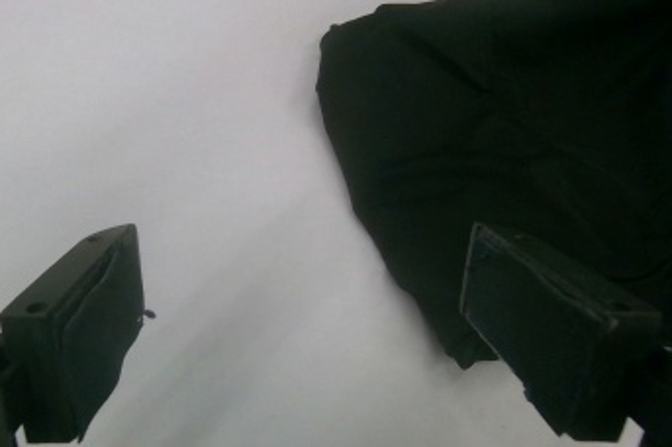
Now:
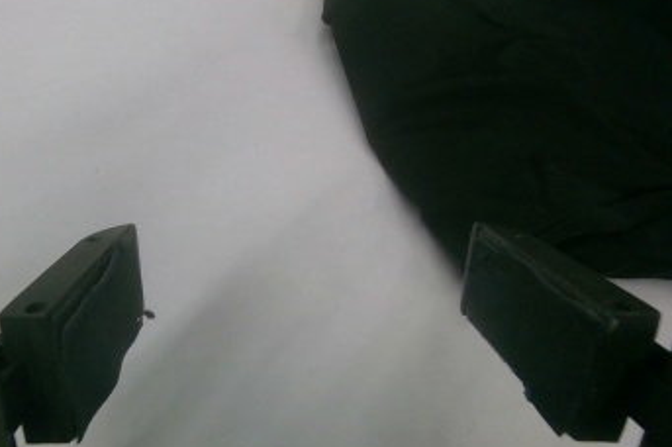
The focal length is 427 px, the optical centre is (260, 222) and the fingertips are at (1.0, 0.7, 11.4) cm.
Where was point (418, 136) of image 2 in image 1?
[404, 205]
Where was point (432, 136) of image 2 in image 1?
[417, 205]
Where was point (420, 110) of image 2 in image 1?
[406, 181]
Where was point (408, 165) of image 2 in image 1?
[394, 233]
